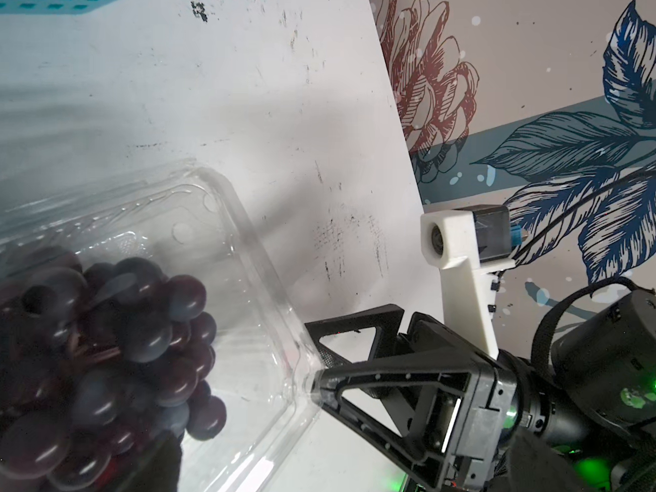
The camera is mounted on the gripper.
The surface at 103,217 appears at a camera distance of 17.9cm.
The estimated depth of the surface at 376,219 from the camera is 39.7cm.
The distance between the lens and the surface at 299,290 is 28.5cm.
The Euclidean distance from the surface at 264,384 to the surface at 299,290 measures 7.5cm.
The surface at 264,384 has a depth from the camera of 24.5cm.
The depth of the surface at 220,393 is 21.7cm.
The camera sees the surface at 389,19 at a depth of 49.7cm.
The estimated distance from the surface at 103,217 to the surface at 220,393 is 11.9cm.
